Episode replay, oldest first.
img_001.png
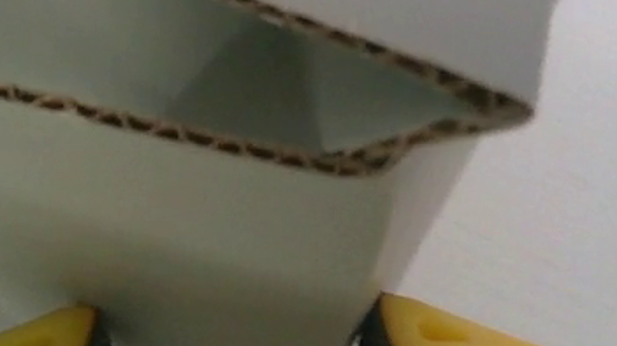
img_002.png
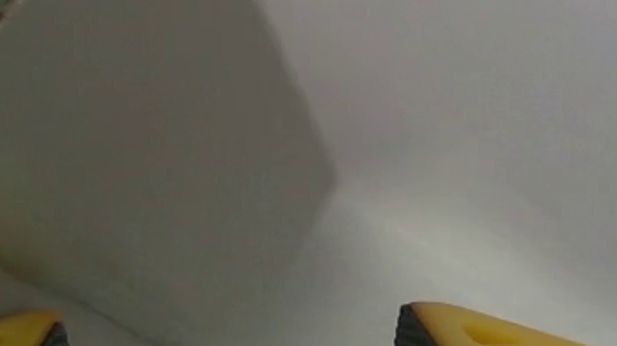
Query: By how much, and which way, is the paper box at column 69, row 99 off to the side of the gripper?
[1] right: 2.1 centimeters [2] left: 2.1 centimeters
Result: 2
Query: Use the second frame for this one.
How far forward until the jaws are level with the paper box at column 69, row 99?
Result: 0.9 centimeters
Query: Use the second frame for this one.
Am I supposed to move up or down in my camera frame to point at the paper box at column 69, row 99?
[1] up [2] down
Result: 1
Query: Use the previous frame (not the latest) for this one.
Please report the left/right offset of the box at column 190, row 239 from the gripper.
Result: left: 0.5 centimeters
